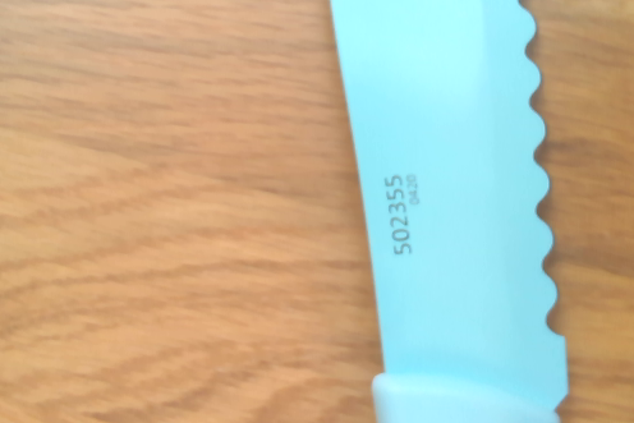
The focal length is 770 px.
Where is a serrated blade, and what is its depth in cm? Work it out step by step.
Pixel: (442, 123)
Edge pixels: (361, 180), (536, 161)
Size in the image = √((536 − 361)² + (180 − 161)²) = 176 px
Physical size ≈ 3.2 cm
Depth = focal length × physical size ÷ size in the image = 770 × 3.2 ÷ 176 = 14.0 cm
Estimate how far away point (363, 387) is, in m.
0.146
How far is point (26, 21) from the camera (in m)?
0.150
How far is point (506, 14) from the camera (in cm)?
14.4
